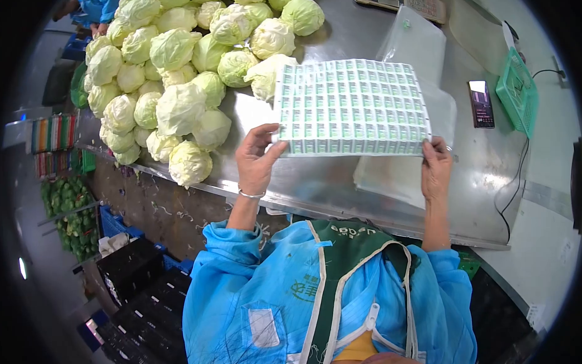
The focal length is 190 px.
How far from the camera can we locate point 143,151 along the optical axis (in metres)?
0.644

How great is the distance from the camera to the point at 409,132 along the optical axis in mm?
273

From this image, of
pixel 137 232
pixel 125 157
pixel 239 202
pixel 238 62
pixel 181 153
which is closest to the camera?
pixel 239 202

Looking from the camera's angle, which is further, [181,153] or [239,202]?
[181,153]

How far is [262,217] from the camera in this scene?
56.50 inches

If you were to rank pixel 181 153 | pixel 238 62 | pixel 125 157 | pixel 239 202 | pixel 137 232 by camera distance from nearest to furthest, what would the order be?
pixel 239 202, pixel 238 62, pixel 181 153, pixel 125 157, pixel 137 232

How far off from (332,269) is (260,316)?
0.393 feet

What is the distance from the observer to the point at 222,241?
11.94 inches

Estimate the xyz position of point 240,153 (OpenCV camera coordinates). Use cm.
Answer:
(-8.3, -4.7, 30.3)

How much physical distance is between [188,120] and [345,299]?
1.478 ft

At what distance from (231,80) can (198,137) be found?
0.173 m

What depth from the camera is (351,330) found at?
14.8 cm

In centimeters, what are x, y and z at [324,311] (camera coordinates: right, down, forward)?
(3.6, 14.2, 17.3)

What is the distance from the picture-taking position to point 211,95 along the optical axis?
443 millimetres

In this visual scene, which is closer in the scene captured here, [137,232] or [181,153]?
[181,153]

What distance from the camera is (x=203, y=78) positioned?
42.6cm

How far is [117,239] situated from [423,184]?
2330 mm

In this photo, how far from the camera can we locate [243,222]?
332 millimetres

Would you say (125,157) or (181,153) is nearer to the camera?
(181,153)

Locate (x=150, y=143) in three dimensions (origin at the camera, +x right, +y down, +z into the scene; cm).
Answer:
(-43.1, -12.0, 46.7)

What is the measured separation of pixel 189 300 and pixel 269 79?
17.12 inches

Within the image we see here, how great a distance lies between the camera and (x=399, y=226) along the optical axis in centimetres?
48.1

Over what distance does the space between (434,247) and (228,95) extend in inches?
25.73
